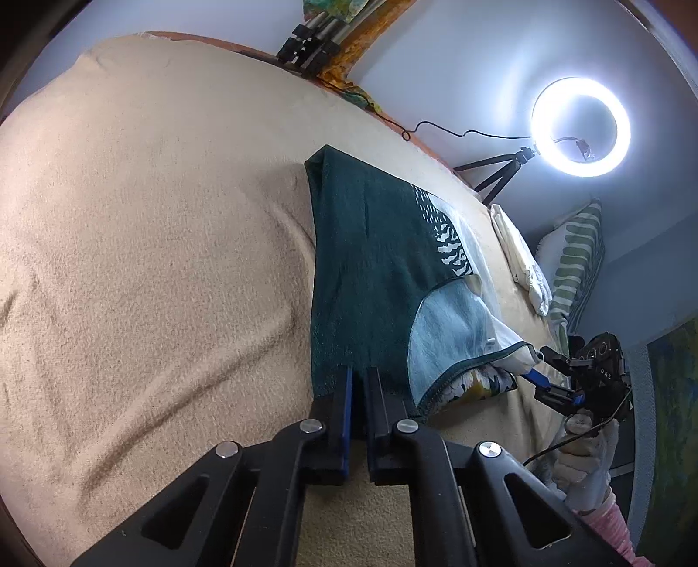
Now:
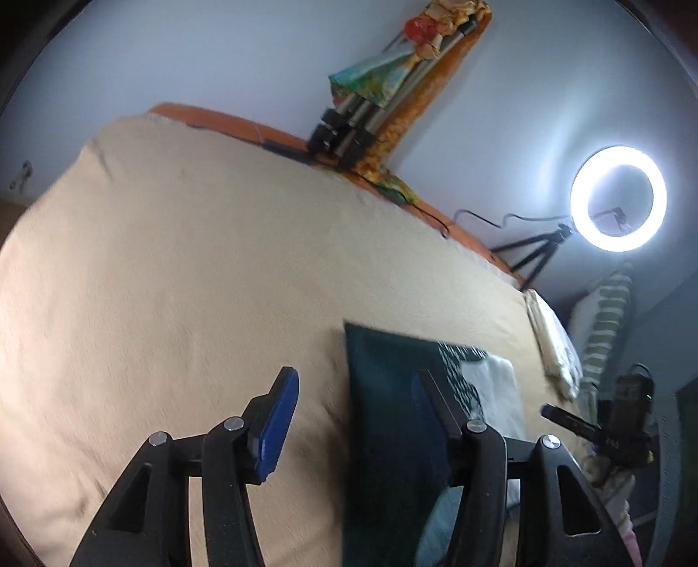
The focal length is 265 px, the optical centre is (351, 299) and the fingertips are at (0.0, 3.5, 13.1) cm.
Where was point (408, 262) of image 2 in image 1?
[369, 142]
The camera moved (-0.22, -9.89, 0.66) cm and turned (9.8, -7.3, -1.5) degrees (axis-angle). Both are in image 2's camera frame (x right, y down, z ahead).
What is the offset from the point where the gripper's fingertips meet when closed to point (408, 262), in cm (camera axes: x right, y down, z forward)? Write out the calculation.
Same point in image 1: (369, 142)
Lens distortion: too large to triangulate
Estimated depth ≈ 29.8 cm
Right of the camera ≈ 6.7 cm
Down from the camera ≈ -4.3 cm
Offset = (right, down, depth) − fingertips = (6.7, -4.3, 29.8) − (0.0, 3.5, 13.1) = (6.7, -7.8, 16.7) cm
Between the fingers? no
